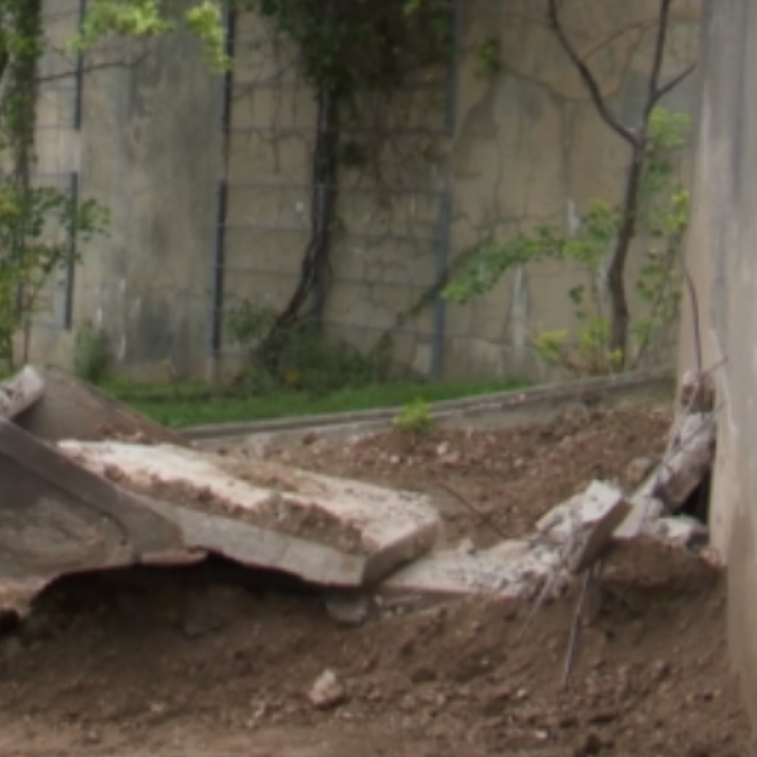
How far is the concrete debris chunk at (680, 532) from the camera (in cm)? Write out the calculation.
Endpoints: (647, 525), (708, 541)
Physical span: about 21.8 cm
Apparent span = sqrt((708 - 647)^2 + (541 - 525)^2) = 63 px
Focal length: about 4380 px
Distance from the camera = focal length * physical span / apparent span = 4380 * 21.8 / 63 = 1515.6 cm
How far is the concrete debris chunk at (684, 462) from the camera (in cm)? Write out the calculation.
Endpoints: (714, 417), (663, 501)
Physical span: about 35.4 cm
Apparent span = sqrt((714 - 663)^2 + (501 - 417)^2) = 98 px
Distance from the camera = focal length * physical span / apparent span = 4380 * 35.4 / 98 = 1582.2 cm
